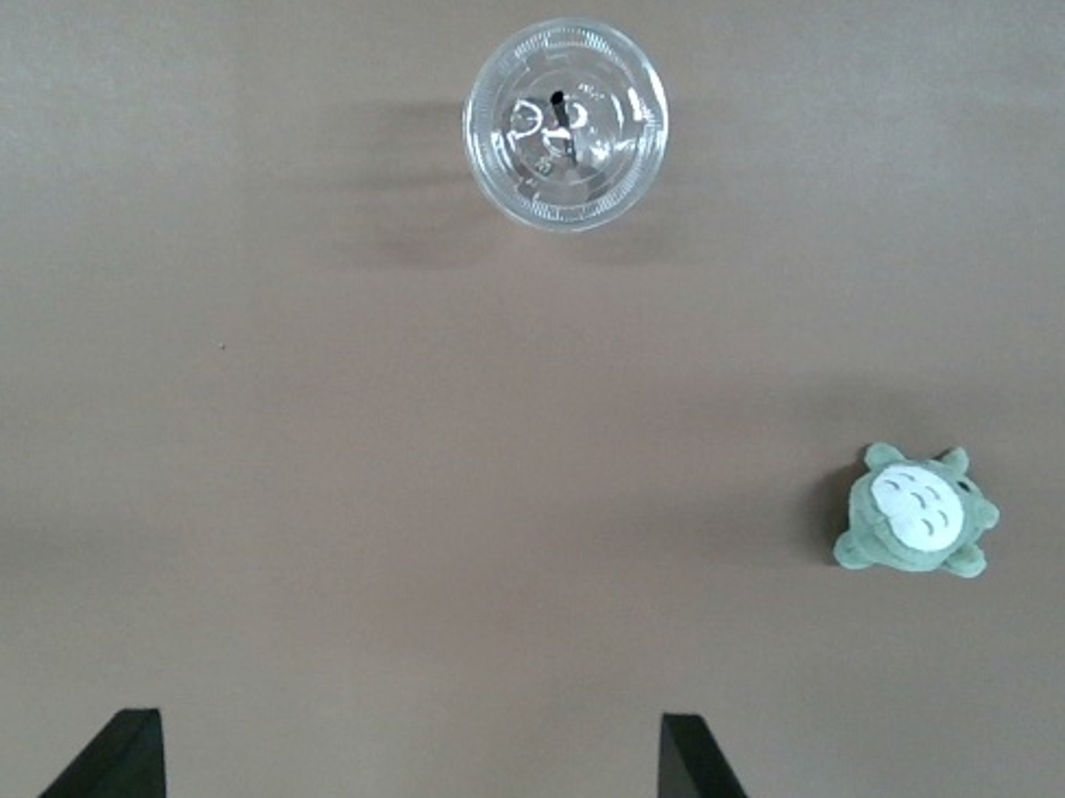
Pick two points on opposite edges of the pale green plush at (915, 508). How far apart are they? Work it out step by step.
Physical size: about 10.9 cm
Edges: (848, 503), (999, 515)
Size in the image = sqrt((999 - 848)^2 + (515 - 503)^2) = 151 px
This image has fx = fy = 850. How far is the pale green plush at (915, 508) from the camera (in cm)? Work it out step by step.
Distance from the camera = focal length * physical size / size in the image = 850 * 10.9 / 151 = 61.4 cm
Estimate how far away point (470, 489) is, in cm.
60.1
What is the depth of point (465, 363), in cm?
57.9
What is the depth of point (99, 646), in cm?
61.6
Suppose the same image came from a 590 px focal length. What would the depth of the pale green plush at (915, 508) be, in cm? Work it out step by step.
Distance from the camera = focal length * physical size / size in the image = 590 * 10.9 / 151 = 42.6 cm
